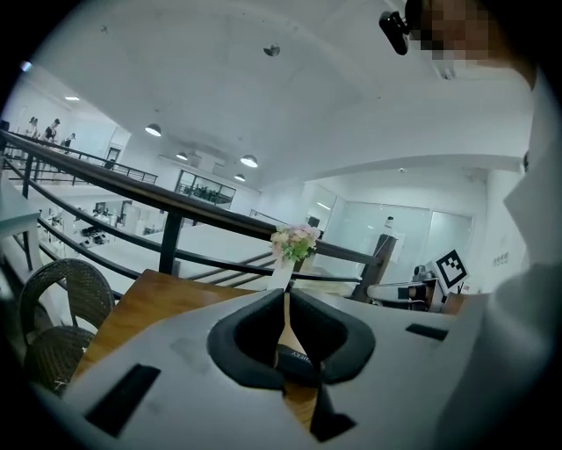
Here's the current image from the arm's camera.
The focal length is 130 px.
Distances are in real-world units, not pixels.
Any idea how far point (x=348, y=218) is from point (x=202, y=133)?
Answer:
5.66 meters
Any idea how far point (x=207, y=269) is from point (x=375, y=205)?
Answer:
3.99 meters
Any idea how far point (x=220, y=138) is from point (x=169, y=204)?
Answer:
4.86 meters
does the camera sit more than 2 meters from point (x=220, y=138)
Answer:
yes
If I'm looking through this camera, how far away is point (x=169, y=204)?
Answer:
0.40 meters
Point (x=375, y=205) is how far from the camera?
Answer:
3.08 meters
